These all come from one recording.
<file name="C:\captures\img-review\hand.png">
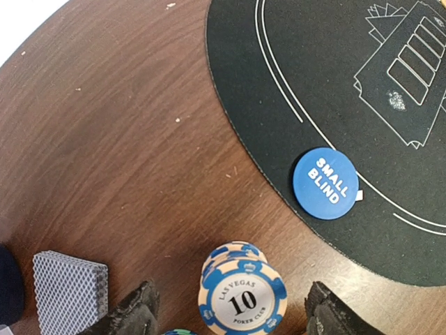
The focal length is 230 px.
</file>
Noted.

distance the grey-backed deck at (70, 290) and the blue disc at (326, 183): 7.6in
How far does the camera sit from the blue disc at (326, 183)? 5.8in
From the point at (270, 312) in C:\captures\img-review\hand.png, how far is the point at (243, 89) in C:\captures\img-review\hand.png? 5.8in
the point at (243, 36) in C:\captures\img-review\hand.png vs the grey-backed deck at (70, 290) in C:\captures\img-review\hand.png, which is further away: the point at (243, 36) in C:\captures\img-review\hand.png
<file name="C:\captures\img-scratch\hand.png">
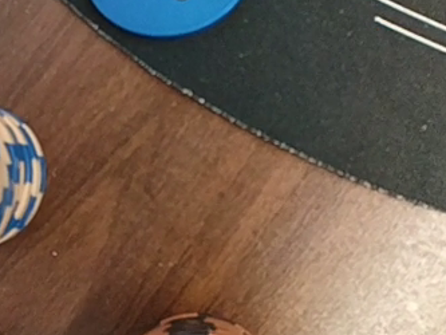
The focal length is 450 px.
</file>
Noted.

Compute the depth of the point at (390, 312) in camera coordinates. 4.6in
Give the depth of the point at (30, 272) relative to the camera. 4.6in
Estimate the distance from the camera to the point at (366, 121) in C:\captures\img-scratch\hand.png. 4.6in
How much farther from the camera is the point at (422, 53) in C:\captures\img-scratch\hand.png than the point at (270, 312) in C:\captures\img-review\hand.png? 1.1in
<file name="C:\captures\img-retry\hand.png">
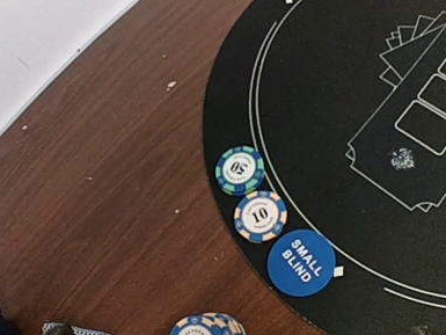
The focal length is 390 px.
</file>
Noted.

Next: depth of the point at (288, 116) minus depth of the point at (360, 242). 2.7in
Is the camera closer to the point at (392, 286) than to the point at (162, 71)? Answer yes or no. yes
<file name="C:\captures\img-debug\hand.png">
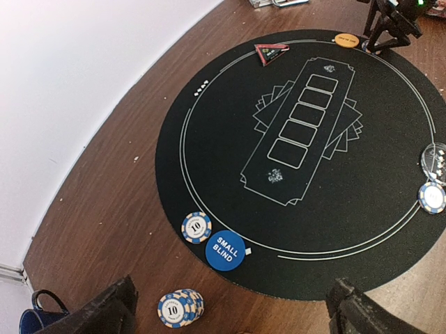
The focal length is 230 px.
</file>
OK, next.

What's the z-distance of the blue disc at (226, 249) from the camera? 10.4in
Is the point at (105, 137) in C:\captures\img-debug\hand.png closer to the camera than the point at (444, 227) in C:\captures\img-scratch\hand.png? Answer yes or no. no
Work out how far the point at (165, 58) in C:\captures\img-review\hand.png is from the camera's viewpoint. 7.1in
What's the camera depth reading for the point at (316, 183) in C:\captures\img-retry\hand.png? 11.5in
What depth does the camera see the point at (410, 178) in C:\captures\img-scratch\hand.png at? 4.6in
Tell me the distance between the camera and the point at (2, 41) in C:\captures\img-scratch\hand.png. 4.8in
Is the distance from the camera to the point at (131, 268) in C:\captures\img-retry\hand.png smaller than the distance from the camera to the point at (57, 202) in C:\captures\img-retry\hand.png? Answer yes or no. yes
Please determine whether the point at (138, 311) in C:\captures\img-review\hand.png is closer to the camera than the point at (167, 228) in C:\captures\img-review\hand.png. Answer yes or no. yes
